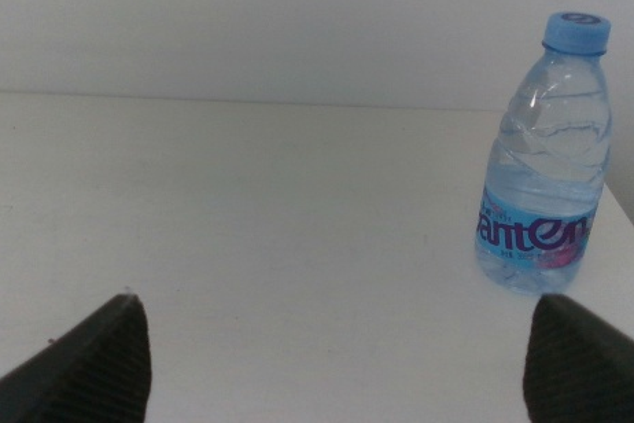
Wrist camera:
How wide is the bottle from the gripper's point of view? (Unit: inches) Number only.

2.5

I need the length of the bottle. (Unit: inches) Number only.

6.5

